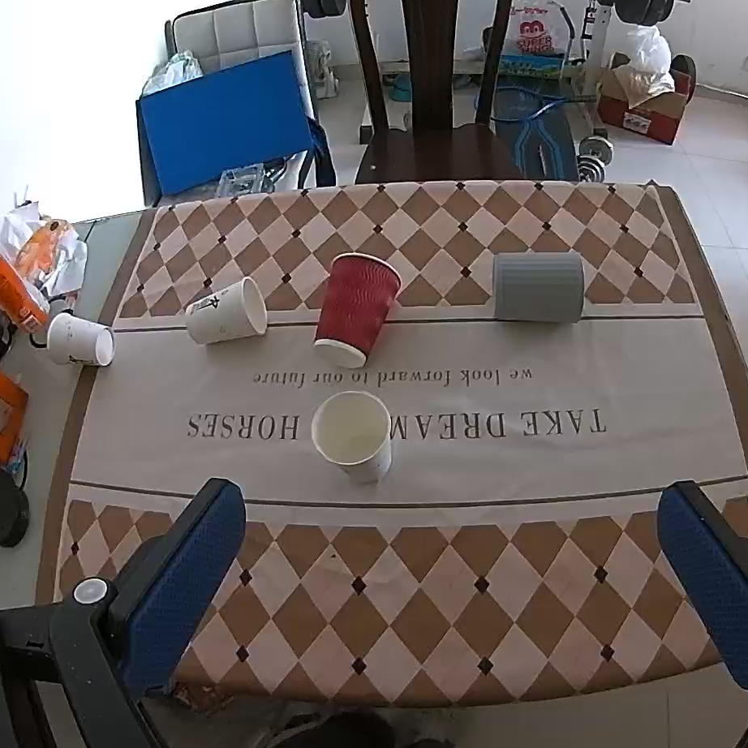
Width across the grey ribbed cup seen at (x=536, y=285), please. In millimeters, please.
About 105 mm across.

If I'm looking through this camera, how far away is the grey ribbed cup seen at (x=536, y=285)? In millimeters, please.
Roughly 561 mm.

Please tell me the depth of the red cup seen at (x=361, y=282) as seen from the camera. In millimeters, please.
561 mm from the camera.

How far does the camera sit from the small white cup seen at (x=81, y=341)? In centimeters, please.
54.2 cm or so.

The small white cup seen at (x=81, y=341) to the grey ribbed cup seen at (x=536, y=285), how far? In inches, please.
Around 23.6 in, point to point.

